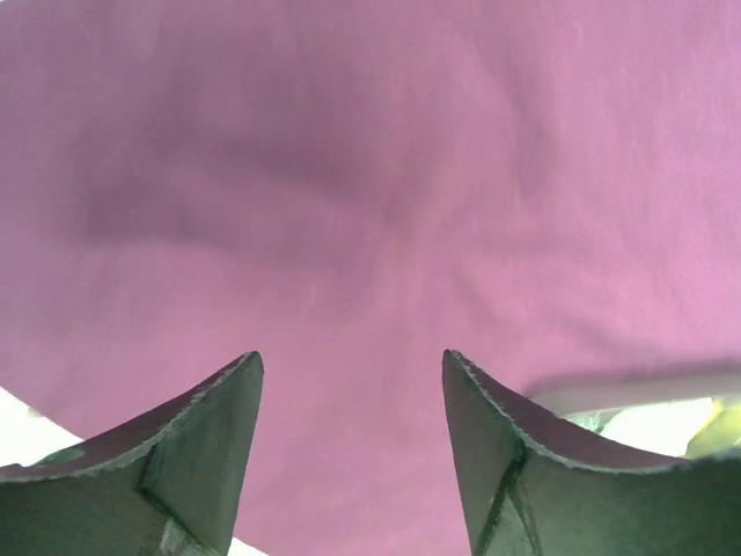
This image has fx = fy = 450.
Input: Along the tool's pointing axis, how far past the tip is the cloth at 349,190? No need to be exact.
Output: Around 6cm forward.
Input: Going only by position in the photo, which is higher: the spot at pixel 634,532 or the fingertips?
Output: The fingertips are higher in the photo.
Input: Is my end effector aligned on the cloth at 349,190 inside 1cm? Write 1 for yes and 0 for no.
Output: 0
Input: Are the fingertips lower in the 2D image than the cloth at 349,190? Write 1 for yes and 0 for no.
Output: 1.
